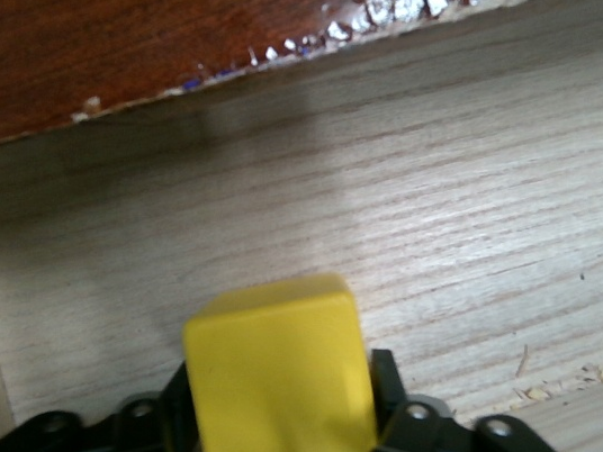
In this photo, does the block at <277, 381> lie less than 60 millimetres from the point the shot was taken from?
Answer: no
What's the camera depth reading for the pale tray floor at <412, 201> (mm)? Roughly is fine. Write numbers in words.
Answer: one hundred sixty-nine millimetres
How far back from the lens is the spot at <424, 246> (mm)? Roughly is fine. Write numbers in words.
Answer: one hundred seventy millimetres
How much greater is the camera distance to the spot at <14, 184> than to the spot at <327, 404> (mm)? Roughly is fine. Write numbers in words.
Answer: fifty millimetres
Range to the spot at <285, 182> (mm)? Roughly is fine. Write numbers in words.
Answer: one hundred seventy millimetres
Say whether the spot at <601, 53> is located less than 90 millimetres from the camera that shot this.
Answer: no
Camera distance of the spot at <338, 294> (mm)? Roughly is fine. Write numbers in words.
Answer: one hundred twenty-two millimetres
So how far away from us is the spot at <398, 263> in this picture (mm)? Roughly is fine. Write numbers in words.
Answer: one hundred seventy millimetres
